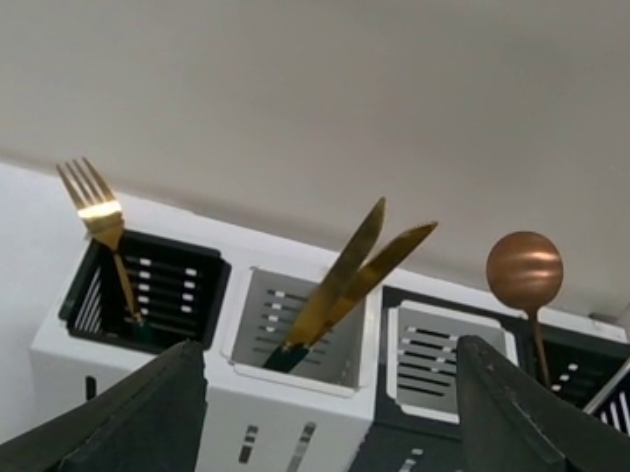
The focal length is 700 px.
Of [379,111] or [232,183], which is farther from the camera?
[232,183]

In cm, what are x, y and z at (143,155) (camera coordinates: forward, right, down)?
(62.1, -15.0, -7.0)

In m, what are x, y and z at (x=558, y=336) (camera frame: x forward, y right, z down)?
(0.455, 0.164, 0.067)

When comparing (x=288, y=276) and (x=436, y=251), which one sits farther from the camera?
(x=436, y=251)

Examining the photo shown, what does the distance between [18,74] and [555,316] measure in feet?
1.72

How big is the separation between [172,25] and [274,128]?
0.371 feet

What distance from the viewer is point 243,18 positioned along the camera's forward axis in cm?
52.3

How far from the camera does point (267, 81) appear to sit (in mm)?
557

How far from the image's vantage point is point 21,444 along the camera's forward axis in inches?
3.63

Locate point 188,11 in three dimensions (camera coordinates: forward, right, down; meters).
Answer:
(0.526, -0.093, -0.166)

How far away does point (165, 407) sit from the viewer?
11.8 centimetres

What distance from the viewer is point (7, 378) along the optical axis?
49.1cm

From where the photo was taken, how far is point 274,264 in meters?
0.44

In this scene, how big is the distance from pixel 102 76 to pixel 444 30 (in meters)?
0.27

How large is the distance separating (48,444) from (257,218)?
1.853 feet

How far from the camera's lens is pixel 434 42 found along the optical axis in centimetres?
51.7

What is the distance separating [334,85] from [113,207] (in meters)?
0.21

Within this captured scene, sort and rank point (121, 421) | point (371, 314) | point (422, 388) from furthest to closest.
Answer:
point (422, 388) > point (371, 314) > point (121, 421)

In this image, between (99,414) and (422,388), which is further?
(422,388)

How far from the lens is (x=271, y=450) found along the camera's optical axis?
0.41 m

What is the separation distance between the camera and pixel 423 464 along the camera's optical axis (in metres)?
0.40

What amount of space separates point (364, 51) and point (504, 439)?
462mm

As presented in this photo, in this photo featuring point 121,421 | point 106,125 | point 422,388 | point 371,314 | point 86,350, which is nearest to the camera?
point 121,421
